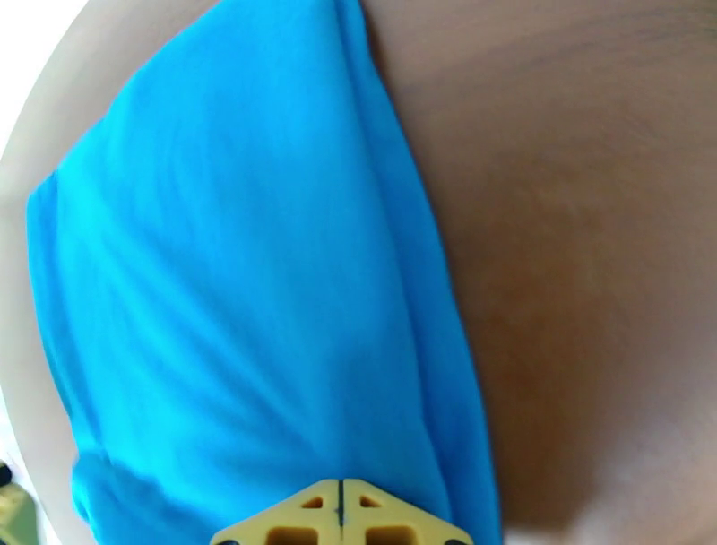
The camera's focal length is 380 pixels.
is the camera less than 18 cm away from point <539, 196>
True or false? True.
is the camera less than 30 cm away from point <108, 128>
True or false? True.
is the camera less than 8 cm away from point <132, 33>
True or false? False.
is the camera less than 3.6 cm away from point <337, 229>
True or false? False.
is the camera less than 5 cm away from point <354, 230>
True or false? False.
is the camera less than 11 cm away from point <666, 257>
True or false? True.
